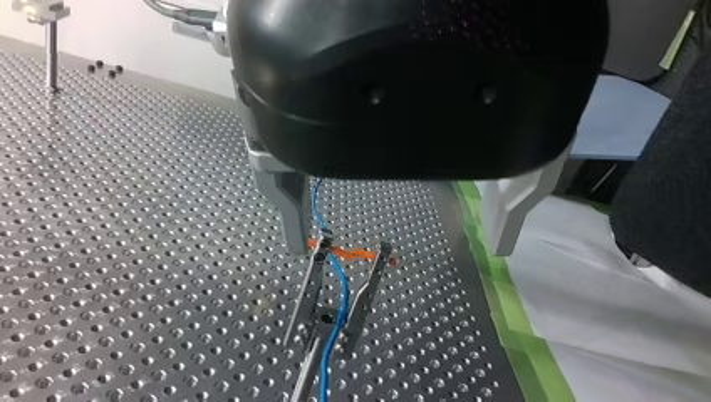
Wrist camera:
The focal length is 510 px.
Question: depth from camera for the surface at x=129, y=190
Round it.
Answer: 50 cm

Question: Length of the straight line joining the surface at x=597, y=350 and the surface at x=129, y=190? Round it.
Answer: 49 cm

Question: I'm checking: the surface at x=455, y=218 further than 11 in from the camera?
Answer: Yes

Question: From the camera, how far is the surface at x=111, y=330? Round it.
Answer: 35 cm

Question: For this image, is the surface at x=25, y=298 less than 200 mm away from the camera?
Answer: No

